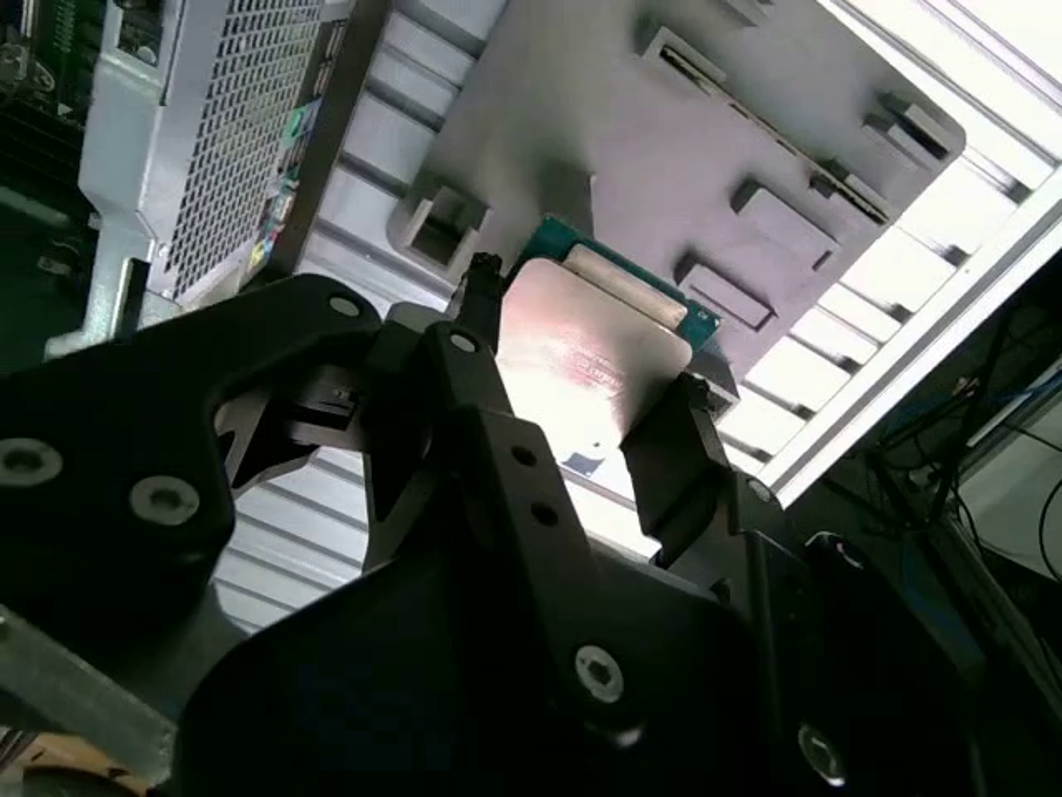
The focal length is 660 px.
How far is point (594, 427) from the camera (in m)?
0.154
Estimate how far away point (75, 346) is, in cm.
22.5
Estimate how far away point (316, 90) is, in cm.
29.1
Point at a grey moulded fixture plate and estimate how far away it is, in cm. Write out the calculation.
Location: (739, 140)
Edges: (481, 59), (853, 261)
Span in the image = √((853 − 481)² + (261 − 59)²) = 423 px
Physical span ≈ 21.7 cm
Depth = focal length × physical span / span in the image = 660 × 21.7 / 423 = 33.9 cm
